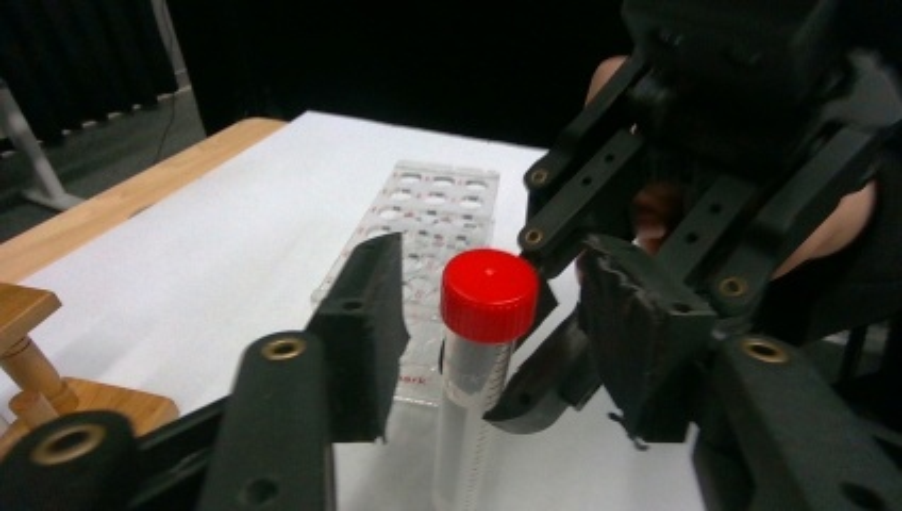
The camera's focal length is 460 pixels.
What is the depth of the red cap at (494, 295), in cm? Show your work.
True span ≈ 2.0 cm
Endpoints: (441, 295), (537, 295)
Span in the image = 537 − 441 = 96 px
Distance from the camera = focal length × true span ÷ span in the image = 460 × 2.0 ÷ 96 = 9.6 cm
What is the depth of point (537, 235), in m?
0.148
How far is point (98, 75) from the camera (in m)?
1.937
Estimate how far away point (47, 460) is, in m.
0.053
